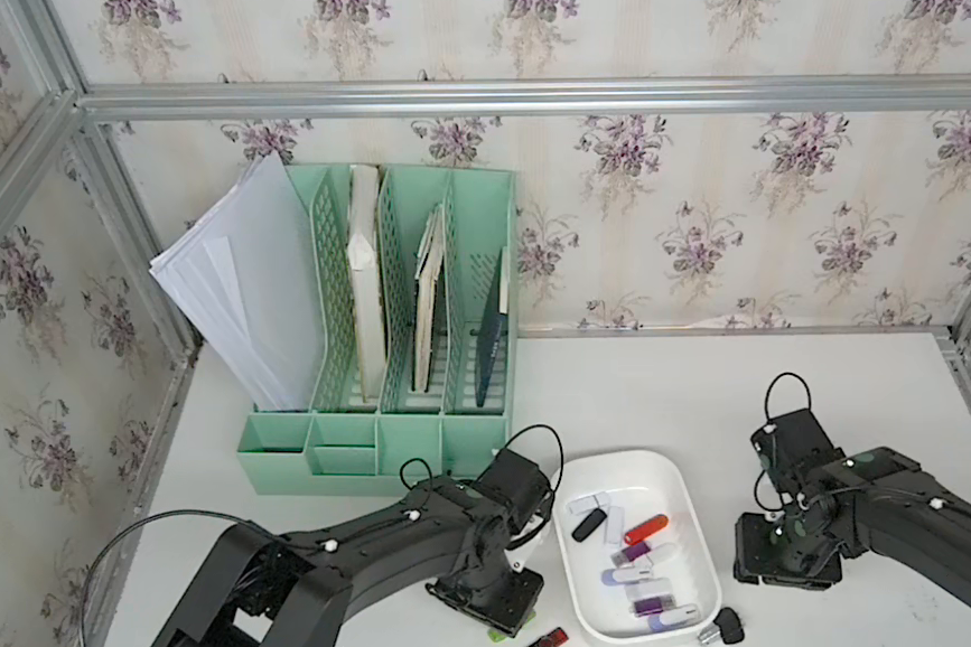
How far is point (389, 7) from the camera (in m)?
0.917
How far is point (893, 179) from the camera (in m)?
1.087
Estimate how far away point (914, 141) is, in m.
1.053
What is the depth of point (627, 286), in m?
1.216
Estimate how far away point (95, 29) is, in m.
0.916
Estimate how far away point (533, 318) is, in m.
1.255
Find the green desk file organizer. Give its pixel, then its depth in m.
(412, 283), 1.004 m
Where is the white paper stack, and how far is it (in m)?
(246, 278), 0.967 m
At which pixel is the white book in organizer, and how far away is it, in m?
(363, 252), 0.940 m
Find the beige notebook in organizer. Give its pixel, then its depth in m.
(437, 230), 1.067 m
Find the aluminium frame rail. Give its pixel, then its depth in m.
(94, 99), 0.960 m
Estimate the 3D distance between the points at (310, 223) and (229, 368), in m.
0.203
